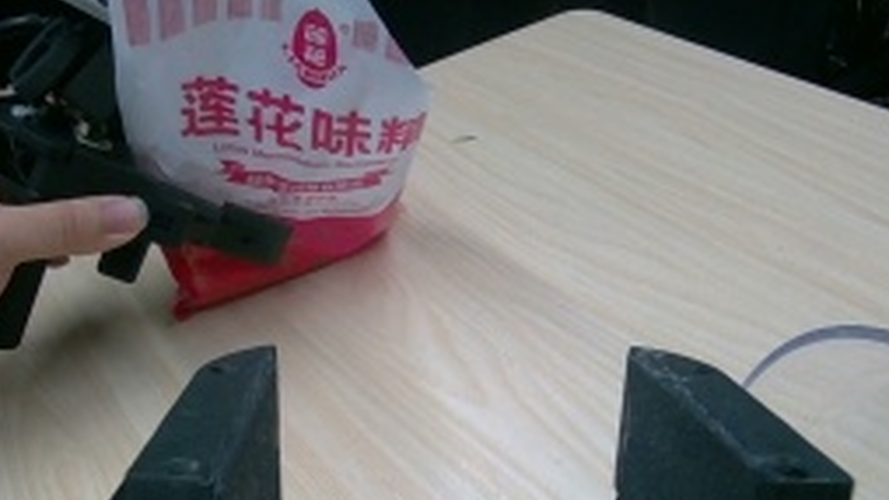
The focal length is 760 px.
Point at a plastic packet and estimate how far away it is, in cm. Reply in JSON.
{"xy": [271, 96], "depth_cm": 31.1}
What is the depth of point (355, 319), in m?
0.385
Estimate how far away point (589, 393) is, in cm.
33.5
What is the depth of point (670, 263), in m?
0.394
